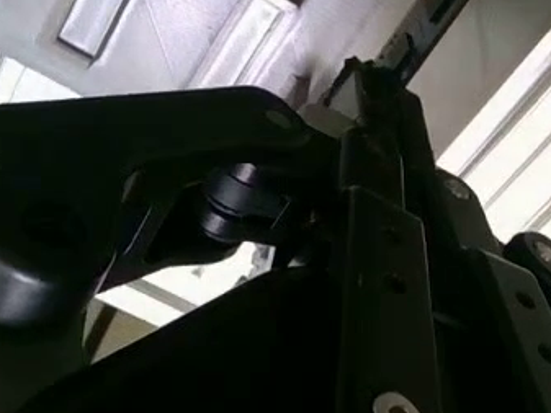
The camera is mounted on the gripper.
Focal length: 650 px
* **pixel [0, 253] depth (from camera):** 2.7 in.
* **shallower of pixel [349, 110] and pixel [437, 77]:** Pixel [349, 110].
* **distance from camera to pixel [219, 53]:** 8.2 in.
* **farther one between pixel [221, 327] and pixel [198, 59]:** Pixel [198, 59].
